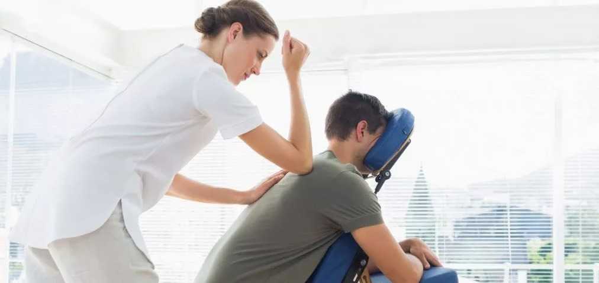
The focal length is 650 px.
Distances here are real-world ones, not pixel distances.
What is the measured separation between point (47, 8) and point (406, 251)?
8.19ft

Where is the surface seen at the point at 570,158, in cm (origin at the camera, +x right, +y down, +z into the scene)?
(179, 11, 429)

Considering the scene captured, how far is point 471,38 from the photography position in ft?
13.9

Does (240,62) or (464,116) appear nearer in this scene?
(240,62)

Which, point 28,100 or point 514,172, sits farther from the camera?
point 514,172

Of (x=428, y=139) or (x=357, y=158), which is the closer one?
(x=357, y=158)

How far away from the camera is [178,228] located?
473cm

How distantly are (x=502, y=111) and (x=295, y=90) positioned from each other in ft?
9.70

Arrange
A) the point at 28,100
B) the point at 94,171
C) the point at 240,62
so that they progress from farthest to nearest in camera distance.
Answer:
the point at 28,100
the point at 240,62
the point at 94,171

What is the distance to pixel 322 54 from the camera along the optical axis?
4410 mm

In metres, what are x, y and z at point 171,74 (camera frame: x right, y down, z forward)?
(-0.30, -0.16, 1.50)

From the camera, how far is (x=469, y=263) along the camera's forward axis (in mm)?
4359

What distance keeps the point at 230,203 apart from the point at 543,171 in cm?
298

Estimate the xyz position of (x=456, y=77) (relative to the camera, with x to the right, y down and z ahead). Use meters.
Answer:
(1.06, -0.43, 4.38)

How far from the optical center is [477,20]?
4230 millimetres

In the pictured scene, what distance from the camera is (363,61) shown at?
173 inches

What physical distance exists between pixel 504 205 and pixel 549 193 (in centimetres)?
30

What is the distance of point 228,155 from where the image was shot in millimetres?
4699

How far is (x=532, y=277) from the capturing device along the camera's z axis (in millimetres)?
4312

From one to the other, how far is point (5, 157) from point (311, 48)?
204 cm

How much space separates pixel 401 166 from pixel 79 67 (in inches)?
89.4

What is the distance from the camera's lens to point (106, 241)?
1.37m

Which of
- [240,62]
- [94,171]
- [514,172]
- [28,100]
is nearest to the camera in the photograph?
[94,171]
